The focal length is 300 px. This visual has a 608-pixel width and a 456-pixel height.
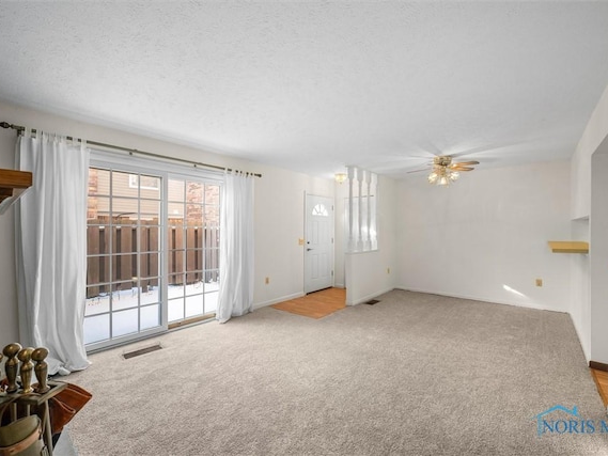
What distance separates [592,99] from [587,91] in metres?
0.23

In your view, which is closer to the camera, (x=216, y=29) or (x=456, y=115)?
(x=216, y=29)

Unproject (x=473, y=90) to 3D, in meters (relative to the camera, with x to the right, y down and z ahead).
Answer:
(1.34, -1.09, 2.33)

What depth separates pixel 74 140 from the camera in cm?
296

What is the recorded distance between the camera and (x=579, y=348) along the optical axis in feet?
10.4

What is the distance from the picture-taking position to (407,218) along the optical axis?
623 centimetres

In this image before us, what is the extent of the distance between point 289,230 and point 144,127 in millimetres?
2860

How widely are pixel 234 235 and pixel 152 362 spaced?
1.91 meters

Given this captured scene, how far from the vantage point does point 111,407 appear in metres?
2.23

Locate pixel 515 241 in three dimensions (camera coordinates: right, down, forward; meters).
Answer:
(3.57, 0.23, 4.98)

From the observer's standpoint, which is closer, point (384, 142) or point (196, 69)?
point (196, 69)

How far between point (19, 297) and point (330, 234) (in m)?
5.04

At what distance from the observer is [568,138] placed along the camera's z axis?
349 cm

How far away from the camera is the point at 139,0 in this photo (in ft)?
4.82

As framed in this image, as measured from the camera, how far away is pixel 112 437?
1.93 meters

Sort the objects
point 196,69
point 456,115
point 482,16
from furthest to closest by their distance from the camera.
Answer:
point 456,115
point 196,69
point 482,16

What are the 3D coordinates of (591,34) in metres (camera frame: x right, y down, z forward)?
(1.64, -1.10, 1.67)

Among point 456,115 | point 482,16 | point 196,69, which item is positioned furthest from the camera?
point 456,115

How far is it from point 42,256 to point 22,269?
0.55 ft

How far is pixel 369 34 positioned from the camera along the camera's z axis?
1.68 metres

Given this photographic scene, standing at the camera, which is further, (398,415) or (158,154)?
(158,154)

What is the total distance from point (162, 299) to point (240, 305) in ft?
3.63

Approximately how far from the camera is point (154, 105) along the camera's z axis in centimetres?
265
